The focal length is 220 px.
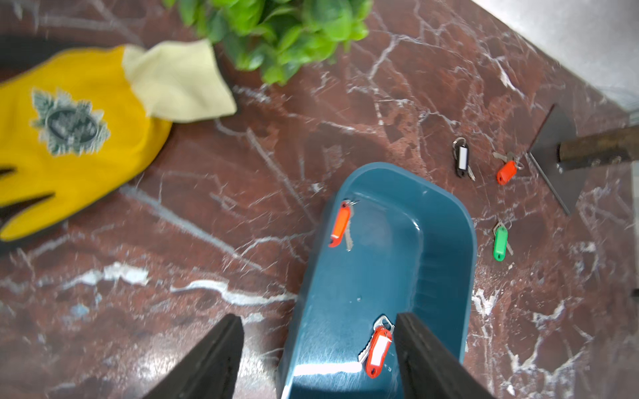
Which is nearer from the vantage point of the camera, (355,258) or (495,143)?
(355,258)

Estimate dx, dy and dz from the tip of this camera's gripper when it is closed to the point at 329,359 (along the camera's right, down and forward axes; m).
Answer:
(0.011, 0.105, 0.135)

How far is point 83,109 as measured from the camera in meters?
0.170

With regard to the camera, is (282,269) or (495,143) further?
(495,143)

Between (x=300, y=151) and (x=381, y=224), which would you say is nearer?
(x=300, y=151)

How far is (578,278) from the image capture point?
400 millimetres

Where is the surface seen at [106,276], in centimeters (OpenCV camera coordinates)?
(-17.1, 5.9, 18.0)

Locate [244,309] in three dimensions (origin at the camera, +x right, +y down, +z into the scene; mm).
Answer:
(-69, 98, 211)

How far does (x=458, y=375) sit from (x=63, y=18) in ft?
1.110

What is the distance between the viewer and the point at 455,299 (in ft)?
0.749

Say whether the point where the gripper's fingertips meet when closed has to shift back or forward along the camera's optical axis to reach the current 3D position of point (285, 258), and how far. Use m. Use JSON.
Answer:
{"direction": "forward", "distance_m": 0.134}

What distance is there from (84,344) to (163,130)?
0.167m

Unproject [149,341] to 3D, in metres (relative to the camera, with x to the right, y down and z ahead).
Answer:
(-0.140, 0.111, 0.185)

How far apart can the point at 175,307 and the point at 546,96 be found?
2.157 feet

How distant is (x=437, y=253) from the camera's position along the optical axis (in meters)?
0.263

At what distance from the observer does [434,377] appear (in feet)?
0.210

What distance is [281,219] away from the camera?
232 millimetres

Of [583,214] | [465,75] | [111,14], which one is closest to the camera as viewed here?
[111,14]

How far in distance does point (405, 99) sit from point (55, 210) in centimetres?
36.5

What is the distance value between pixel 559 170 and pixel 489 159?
0.584 ft

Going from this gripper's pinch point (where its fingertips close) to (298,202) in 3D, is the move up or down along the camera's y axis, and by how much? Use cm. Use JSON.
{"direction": "up", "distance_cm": 4.6}

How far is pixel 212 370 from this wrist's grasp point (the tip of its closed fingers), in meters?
0.042

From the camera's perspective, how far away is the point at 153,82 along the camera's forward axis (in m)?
0.184

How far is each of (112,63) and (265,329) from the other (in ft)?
0.794

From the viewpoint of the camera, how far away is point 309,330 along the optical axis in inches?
8.91

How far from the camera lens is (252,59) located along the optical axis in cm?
15.4

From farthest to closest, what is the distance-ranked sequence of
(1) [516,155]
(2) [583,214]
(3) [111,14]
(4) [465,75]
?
(2) [583,214], (1) [516,155], (4) [465,75], (3) [111,14]
